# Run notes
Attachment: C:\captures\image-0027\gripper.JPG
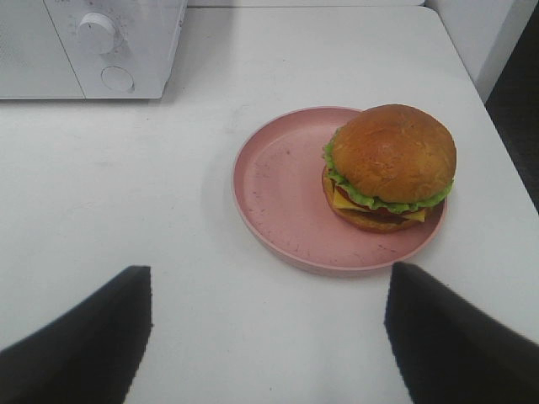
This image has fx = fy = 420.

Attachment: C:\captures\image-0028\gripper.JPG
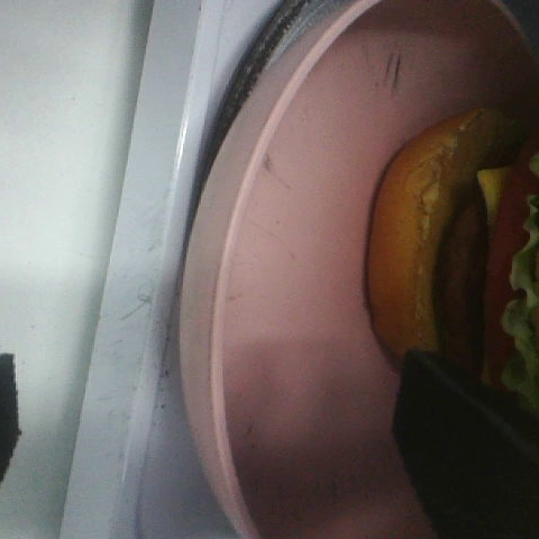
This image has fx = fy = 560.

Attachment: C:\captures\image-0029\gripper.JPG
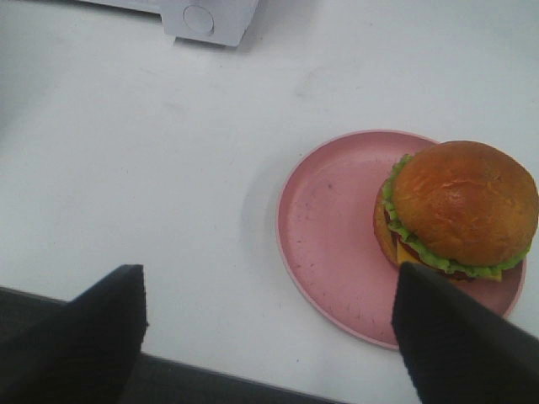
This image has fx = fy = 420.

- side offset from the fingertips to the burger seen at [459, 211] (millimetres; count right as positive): +130
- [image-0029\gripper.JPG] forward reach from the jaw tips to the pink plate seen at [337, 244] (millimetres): 231
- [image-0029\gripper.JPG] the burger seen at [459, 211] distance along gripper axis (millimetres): 154
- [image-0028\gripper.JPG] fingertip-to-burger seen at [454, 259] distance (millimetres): 104
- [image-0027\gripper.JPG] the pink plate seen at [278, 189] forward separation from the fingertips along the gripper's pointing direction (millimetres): 299
